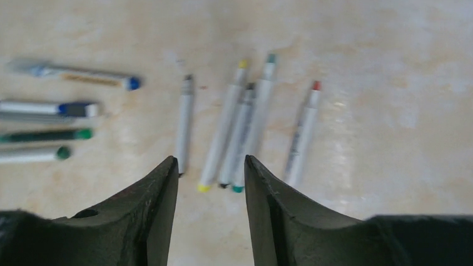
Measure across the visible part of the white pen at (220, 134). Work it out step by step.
Actual size ~ 11.1 cm
Opposite edges: (203, 191), (244, 60)
Size in the image = sqrt((244 - 203)**2 + (191 - 60)**2) = 137 px
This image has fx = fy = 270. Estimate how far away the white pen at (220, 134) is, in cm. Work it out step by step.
Depth = focal length * actual size / size in the image = 270 * 11.1 / 137 = 21.9 cm
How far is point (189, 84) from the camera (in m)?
0.224
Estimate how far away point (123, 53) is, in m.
0.234
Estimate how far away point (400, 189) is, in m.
0.201
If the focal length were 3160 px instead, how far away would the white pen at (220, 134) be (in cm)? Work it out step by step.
Depth = focal length * actual size / size in the image = 3160 * 11.1 / 137 = 256.0 cm
